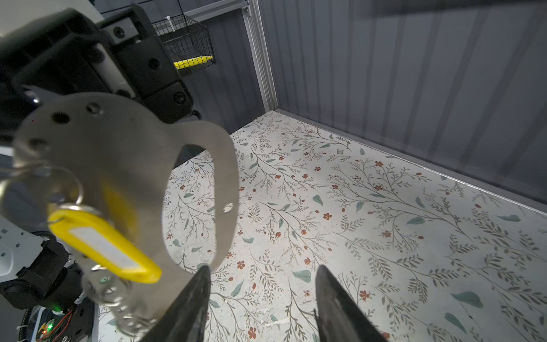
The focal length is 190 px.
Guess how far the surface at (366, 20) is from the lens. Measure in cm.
42.3cm
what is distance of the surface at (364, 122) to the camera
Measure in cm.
56.1cm
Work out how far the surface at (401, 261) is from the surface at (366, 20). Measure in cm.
46.0cm
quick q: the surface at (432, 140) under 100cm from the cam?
Yes
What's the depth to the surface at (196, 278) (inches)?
3.2in
